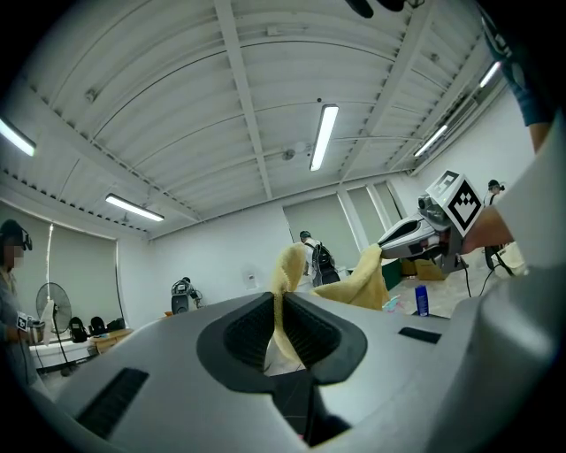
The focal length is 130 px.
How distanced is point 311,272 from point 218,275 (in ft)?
7.225

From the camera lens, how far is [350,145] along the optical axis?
232.4 cm

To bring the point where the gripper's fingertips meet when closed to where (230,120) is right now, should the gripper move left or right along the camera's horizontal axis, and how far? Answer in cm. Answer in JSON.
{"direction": "left", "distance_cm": 61.5}

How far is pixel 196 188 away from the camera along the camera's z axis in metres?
2.266

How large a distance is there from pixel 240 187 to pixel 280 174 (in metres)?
0.902

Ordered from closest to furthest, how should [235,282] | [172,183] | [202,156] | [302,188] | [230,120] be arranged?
[230,120] < [202,156] < [172,183] < [235,282] < [302,188]

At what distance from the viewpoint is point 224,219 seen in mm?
3325

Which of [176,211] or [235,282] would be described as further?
[235,282]

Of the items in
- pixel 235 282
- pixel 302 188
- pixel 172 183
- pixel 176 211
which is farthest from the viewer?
pixel 302 188

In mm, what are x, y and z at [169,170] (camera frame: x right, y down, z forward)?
(-1720, -842, 1624)

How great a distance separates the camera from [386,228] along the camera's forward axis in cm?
323.6

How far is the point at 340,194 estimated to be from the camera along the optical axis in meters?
3.523

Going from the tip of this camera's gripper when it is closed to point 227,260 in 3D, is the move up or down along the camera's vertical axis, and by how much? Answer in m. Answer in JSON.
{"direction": "down", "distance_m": 0.815}

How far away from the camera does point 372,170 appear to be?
3.386 meters

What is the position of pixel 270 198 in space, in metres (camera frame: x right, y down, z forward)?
(-0.257, -0.632, 3.183)

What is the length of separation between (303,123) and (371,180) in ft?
10.420

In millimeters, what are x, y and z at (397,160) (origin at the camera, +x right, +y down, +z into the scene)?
(3363, -1852, 2897)

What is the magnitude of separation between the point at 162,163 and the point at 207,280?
106.46 inches

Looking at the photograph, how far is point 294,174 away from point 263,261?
6.951ft

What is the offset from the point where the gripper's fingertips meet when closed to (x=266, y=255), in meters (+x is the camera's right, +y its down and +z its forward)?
(-0.341, 0.666, 2.974)

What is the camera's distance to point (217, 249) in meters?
3.115

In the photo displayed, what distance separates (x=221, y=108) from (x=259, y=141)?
1.981 feet

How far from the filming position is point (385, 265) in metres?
2.242

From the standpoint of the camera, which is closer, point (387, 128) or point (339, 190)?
point (387, 128)

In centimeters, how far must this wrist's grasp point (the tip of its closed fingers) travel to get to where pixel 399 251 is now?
20.1

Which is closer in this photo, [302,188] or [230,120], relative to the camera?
[230,120]

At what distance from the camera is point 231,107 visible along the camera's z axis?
1.158 m
